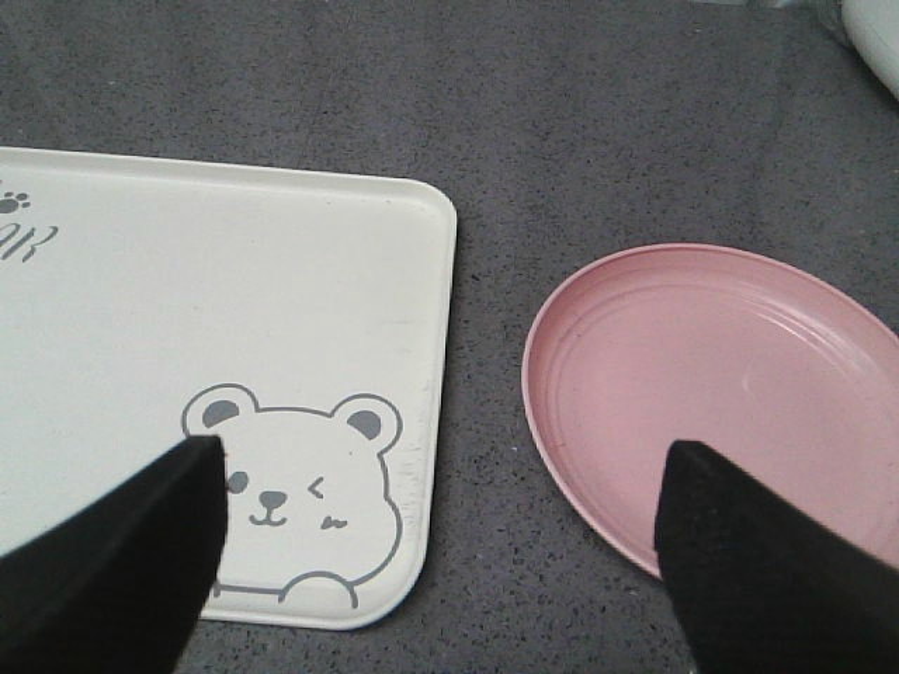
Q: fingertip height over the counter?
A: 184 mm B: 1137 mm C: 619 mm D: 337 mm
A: A
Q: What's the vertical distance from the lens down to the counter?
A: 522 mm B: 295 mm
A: B
